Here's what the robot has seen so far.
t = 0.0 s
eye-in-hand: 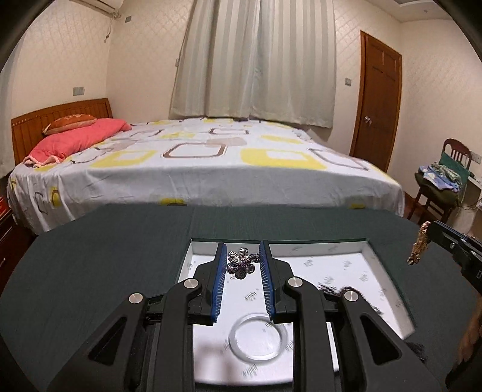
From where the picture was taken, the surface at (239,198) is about 0.49 m away.
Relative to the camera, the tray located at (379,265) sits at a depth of 0.24 m.
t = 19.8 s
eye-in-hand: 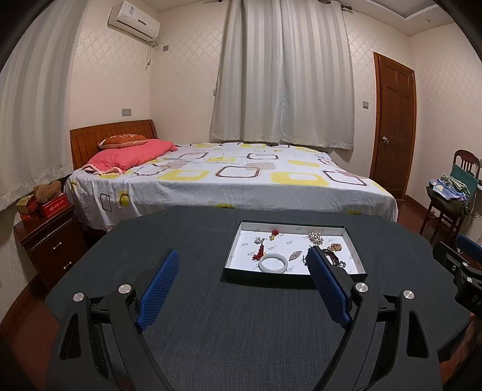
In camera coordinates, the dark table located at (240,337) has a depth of 0.25 m.
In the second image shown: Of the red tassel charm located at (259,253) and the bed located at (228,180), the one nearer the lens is the red tassel charm.
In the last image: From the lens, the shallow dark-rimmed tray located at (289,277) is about 0.34 m away.
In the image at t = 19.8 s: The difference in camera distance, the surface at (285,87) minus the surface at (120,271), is 1.35 m.
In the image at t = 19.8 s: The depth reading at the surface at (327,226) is 0.51 m.
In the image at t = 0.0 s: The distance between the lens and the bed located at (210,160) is 0.53 m.
